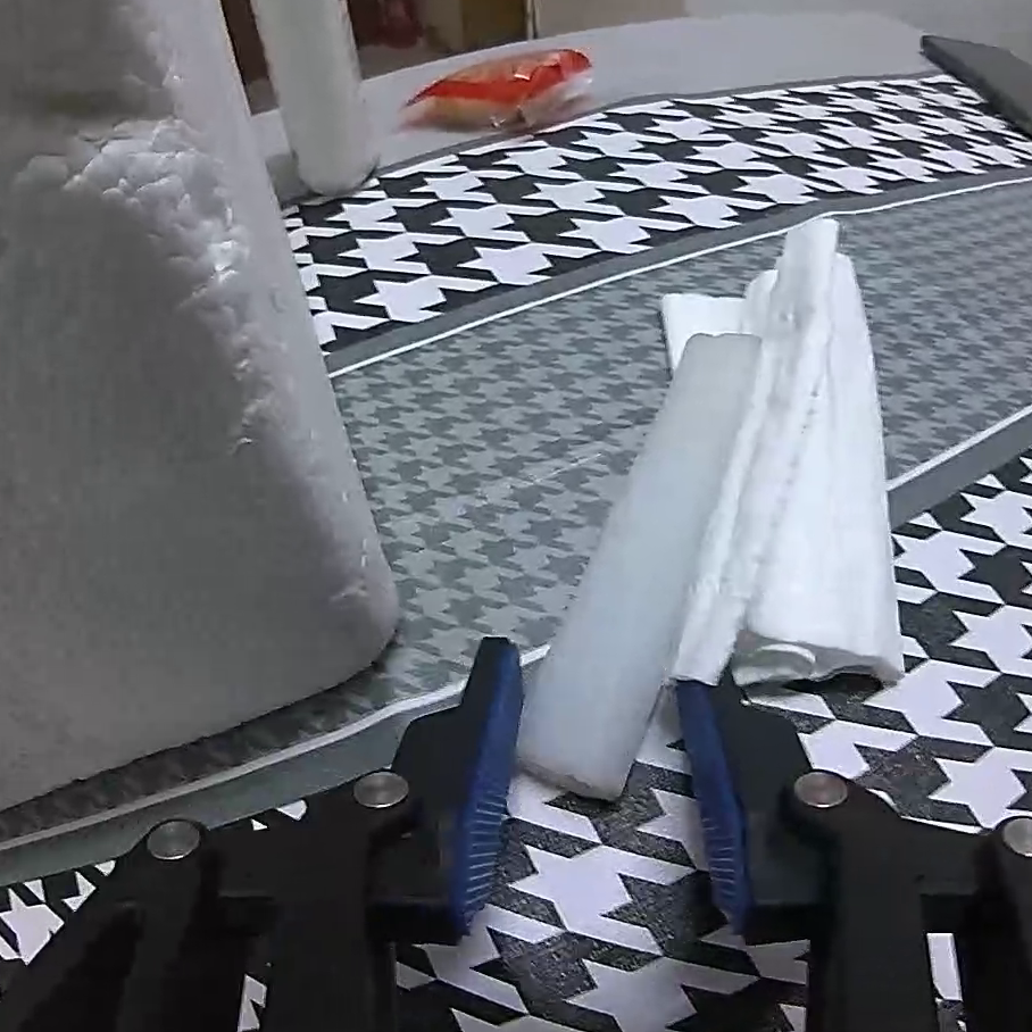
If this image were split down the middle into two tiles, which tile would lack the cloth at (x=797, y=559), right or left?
left
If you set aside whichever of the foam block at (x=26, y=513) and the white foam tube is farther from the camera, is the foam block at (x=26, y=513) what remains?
yes
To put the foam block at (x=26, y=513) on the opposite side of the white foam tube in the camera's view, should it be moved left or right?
right
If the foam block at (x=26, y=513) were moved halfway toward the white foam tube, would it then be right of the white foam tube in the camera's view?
no
